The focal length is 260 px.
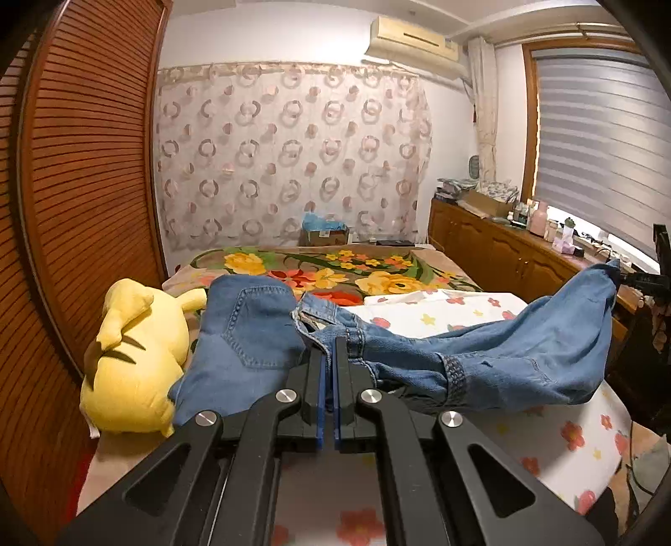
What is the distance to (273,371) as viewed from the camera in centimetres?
25.8

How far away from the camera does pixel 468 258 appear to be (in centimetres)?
175.0

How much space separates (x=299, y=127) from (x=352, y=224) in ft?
2.896

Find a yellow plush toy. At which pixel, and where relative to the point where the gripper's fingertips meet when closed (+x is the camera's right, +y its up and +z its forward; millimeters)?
(134, 361), offset (-346, -107, 215)

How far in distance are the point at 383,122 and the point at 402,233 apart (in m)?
0.946

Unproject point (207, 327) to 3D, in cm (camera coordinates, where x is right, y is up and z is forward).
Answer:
(-15.9, -5.9, 30.7)

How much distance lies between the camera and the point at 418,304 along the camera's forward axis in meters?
0.469

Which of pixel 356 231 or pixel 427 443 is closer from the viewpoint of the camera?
pixel 427 443

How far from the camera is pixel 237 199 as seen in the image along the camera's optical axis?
177.2 cm

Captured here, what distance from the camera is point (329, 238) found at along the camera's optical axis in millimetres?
1832

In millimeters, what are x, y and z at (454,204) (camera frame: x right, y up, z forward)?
(1016, 631, 1876)

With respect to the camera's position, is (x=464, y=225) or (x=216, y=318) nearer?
(x=216, y=318)

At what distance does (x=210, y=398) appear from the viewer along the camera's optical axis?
0.195 metres

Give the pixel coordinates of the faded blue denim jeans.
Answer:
(524, 357)

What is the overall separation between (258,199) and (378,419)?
6.373 feet

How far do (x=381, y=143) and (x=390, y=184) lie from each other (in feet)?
1.137

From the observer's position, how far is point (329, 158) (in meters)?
1.805

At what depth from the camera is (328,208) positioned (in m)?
1.968

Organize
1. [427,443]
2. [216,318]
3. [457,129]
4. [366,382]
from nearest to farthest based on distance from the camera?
[427,443] → [366,382] → [216,318] → [457,129]
